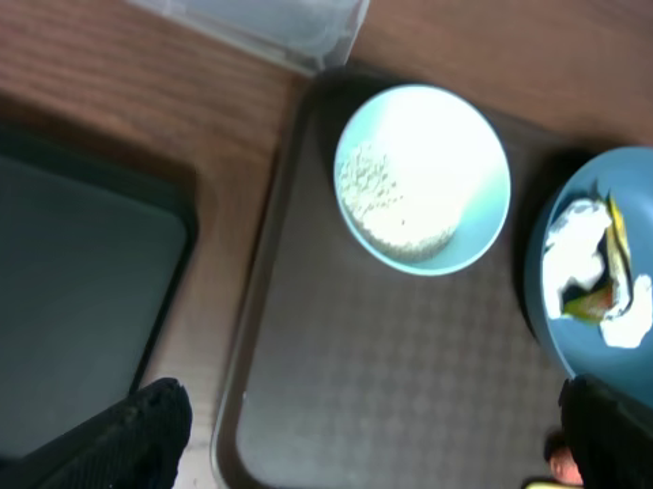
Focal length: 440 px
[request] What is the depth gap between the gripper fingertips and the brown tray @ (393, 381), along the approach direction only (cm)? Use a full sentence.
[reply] The approach-axis offset between the TCP and the brown tray is 16.2 centimeters.
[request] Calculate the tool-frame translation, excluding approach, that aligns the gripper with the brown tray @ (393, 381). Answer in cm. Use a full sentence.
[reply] Aligning the claw with the brown tray @ (393, 381) in the gripper's own frame takes 1.6 centimeters right and 14.7 centimeters down.
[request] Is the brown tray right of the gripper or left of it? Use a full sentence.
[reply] The side of the gripper that the brown tray is on is the right.
